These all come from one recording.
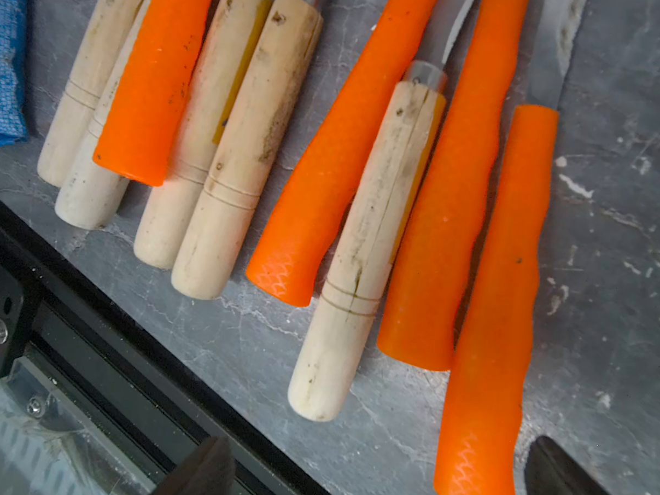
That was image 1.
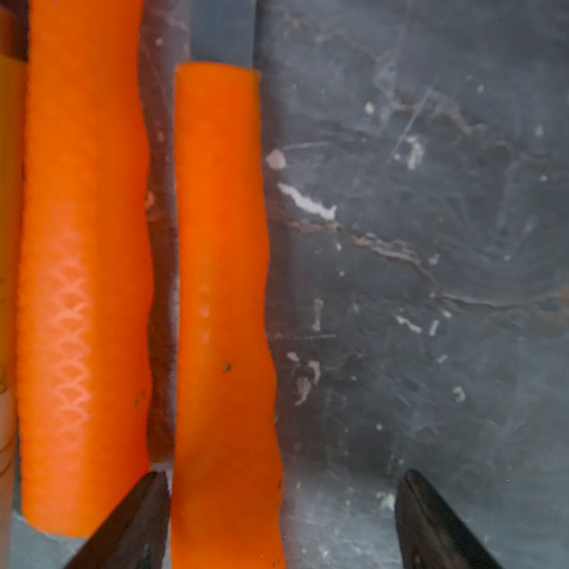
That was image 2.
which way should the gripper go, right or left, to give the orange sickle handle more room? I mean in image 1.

left

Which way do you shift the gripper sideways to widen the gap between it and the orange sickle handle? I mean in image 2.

right

